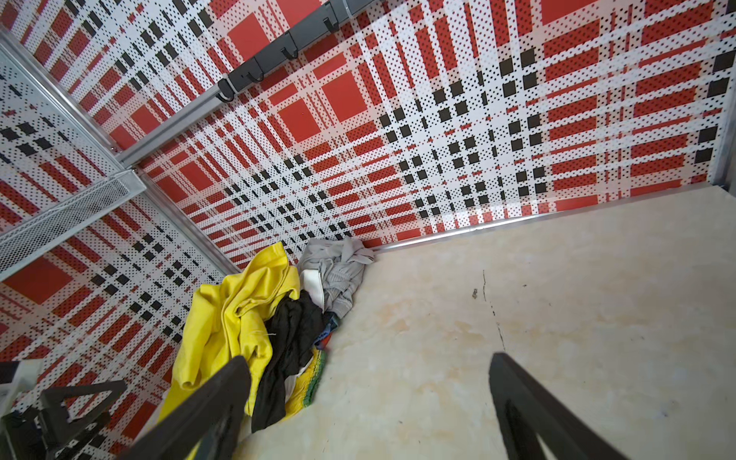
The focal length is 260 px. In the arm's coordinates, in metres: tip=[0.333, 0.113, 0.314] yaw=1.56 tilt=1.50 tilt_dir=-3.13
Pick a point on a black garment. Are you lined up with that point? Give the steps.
Black garment: pixel (297, 323)
Spot straight below the gripper: below the picture
Gap right in the picture ≈ -0.237 m
Gap up in the picture ≈ 0.260 m
Picture right, in the arm's axes = (cos(yaw), sin(yaw)) = (cos(1.56), sin(1.56)) = (0.011, 1.000)
Picture up, in the arm's axes = (-sin(yaw), cos(yaw)) = (-1.000, 0.011)
Move = gap right · picture right + gap up · picture up = -0.237 · (0.011, 1.000) + 0.260 · (-1.000, 0.011) = (-0.263, -0.234) m
Target = tip + move = (0.333, 0.113) + (-0.263, -0.234) = (0.070, -0.121) m
Length of the move = √((-0.263)² + (-0.234)²) = 0.352 m
Lined up (within 0.02 m)? 0.352 ≥ 0.02, so no
